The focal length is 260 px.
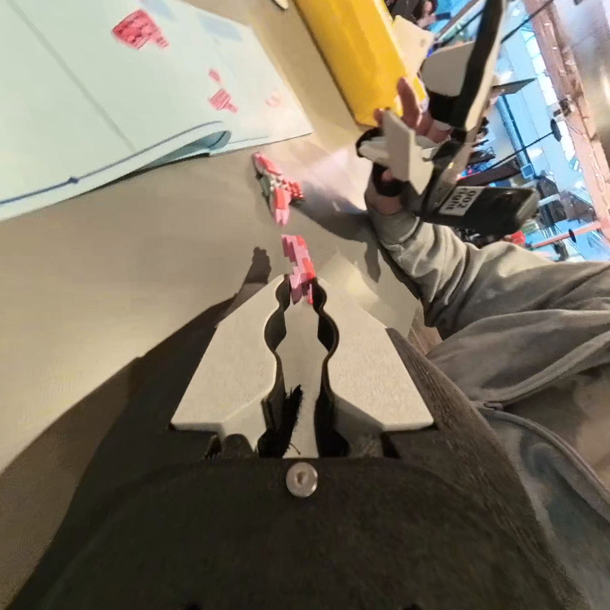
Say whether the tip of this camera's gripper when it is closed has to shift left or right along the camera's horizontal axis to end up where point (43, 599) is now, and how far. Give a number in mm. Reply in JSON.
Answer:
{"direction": "left", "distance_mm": 40}

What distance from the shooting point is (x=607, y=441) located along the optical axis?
0.717 ft

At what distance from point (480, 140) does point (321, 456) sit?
18.491 ft

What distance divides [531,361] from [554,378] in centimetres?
3.5

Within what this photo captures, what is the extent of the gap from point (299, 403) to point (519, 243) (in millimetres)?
3466

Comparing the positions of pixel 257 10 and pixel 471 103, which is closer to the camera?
pixel 471 103

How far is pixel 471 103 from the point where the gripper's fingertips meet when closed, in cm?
23.2

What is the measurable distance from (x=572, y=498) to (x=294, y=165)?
383mm

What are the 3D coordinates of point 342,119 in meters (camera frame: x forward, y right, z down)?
(0.425, 0.061, -0.307)

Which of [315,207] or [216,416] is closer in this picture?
[216,416]

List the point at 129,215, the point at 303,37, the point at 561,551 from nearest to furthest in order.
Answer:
the point at 129,215, the point at 561,551, the point at 303,37

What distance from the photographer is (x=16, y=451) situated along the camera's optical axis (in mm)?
84

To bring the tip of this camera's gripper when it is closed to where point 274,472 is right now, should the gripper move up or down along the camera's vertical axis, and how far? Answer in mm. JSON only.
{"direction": "down", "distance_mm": 49}

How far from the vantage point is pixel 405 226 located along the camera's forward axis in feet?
1.084

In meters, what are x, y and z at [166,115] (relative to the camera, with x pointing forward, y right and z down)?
(0.139, -0.075, -0.102)

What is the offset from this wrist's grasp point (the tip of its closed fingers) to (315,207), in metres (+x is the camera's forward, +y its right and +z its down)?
(0.122, 0.011, -0.090)

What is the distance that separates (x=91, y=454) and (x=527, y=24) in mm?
7167

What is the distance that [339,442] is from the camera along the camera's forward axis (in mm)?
187

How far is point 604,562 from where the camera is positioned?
0.179m

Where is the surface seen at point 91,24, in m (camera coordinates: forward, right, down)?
(0.122, -0.102, -0.134)

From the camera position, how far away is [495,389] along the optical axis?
0.284 m

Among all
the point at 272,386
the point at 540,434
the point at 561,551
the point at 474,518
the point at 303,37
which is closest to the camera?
the point at 474,518

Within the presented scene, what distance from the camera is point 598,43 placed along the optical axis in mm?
3692

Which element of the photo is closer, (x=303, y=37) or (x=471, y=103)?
(x=471, y=103)

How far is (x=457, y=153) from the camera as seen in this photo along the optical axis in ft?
0.836

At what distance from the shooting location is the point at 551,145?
14.935 ft

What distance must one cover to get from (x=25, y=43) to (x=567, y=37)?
692.0 centimetres
